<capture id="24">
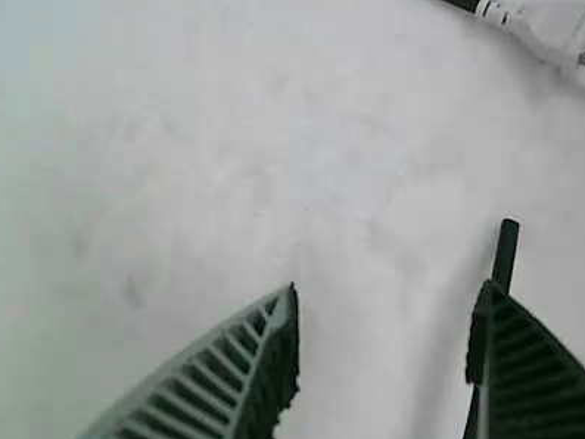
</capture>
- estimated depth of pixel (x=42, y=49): 10.7 inches
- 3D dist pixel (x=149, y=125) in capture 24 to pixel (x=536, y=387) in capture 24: 7.0 inches
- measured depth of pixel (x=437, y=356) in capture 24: 7.3 inches
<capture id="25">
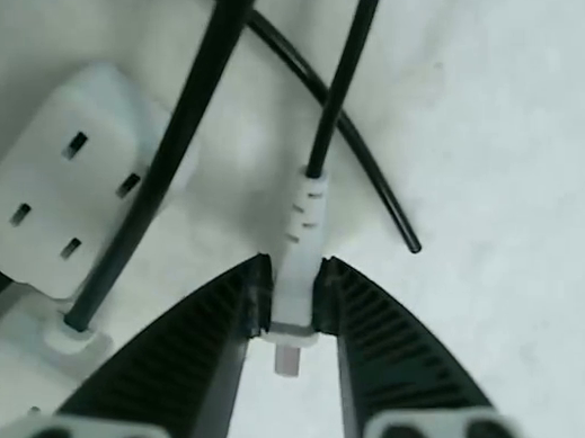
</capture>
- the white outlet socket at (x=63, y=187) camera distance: 4.2 inches
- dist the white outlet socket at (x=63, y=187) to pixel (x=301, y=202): 2.0 inches
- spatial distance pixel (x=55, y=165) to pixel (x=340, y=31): 2.5 inches
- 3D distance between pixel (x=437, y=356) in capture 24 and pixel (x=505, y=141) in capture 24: 2.7 inches
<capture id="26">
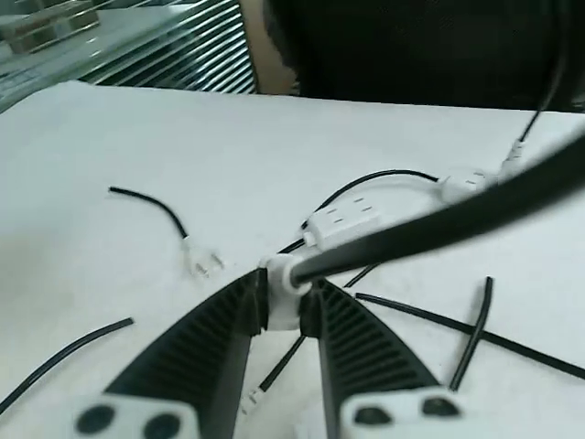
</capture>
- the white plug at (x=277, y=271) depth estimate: 5.0 inches
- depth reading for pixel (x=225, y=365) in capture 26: 3.6 inches
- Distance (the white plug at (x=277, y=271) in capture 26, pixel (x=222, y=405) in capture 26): 1.8 inches
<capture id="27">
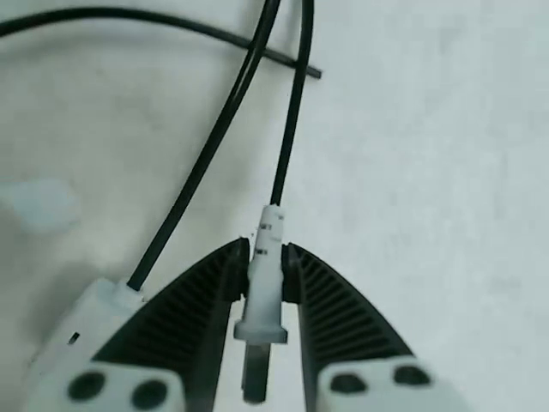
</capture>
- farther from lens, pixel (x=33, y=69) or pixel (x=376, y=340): Pixel (x=33, y=69)
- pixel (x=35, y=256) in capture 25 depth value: 4.5 inches
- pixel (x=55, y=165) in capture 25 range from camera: 4.2 inches
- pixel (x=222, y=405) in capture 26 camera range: 3.5 inches
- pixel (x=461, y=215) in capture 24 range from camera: 7.8 inches
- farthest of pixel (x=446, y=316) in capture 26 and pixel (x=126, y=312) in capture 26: Pixel (x=126, y=312) in capture 26
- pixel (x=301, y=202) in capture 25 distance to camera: 4.4 inches
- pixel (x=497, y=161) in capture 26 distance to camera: 13.8 inches
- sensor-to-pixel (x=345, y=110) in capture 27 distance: 5.9 inches
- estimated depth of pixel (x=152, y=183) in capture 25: 3.9 inches
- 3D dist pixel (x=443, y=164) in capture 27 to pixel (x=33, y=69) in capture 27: 6.3 inches
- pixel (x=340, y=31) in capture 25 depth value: 4.1 inches
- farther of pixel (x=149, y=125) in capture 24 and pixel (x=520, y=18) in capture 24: Pixel (x=149, y=125) in capture 24
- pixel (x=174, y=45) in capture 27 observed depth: 5.6 inches
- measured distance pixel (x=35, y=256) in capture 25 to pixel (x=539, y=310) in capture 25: 4.9 inches
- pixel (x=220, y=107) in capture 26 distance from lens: 20.7 inches
